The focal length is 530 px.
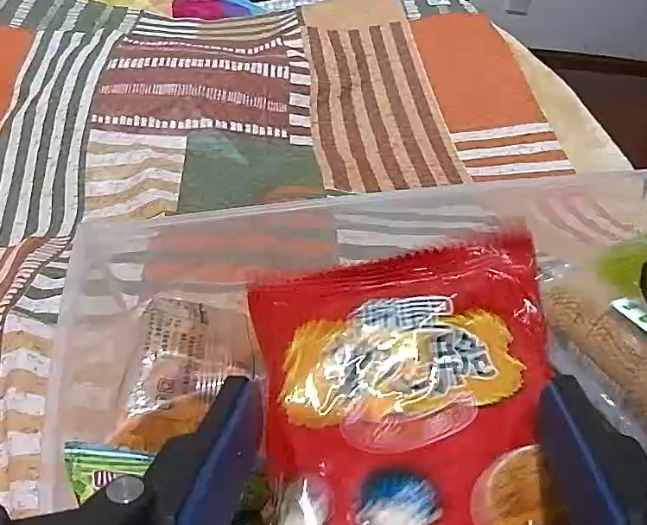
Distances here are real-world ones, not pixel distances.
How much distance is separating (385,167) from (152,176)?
0.181 meters

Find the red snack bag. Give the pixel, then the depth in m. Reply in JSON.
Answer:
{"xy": [411, 433], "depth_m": 0.121}

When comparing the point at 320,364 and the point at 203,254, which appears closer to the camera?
the point at 320,364

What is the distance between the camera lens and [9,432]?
7.65 inches

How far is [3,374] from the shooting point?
0.223 meters

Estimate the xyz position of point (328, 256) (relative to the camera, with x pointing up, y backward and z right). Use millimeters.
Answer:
(2, -192, 2)

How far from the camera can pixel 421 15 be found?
1.755 feet

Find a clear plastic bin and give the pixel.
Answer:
(368, 209)

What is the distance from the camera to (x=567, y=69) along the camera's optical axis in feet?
5.612

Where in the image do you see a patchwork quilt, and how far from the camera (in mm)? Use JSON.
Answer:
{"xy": [143, 123], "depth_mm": 408}

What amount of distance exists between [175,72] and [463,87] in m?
0.269

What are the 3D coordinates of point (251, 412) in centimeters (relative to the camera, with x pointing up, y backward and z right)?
(-3.2, -11.2, -1.6)

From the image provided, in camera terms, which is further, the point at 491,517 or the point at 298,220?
the point at 298,220

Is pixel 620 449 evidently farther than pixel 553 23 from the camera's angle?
No

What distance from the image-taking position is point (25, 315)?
9.85 inches

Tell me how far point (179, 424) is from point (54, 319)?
14.8cm

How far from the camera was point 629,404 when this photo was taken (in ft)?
0.422

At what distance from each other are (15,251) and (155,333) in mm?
247

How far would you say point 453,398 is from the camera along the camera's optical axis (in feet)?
0.404

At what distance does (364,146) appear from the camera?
0.440 m
